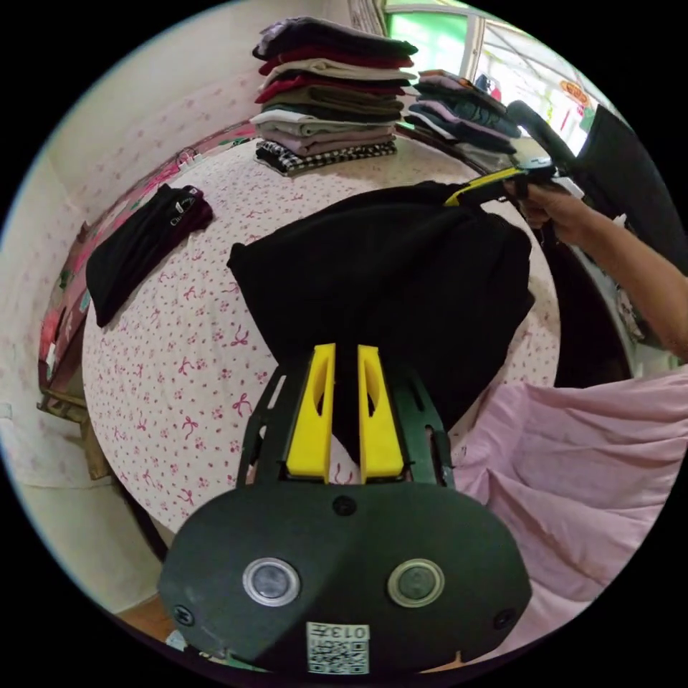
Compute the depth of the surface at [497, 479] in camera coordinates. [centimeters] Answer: Approximately 18.0 cm
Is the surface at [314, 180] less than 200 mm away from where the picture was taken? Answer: Nope
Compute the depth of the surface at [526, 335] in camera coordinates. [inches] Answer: Approximately 10.4 in
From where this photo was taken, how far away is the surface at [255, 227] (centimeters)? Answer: Approximately 33.5 cm
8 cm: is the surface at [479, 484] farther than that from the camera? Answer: Yep
